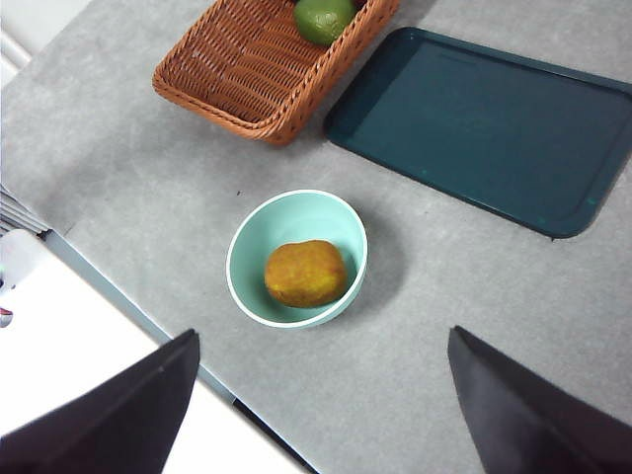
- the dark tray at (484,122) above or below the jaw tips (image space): Above.
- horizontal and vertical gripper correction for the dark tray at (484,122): Right 150mm and up 19mm.
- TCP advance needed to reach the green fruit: 413mm.
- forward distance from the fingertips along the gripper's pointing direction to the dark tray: 325mm.
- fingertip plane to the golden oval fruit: 219mm.
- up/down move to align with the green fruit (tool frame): Up 117mm.
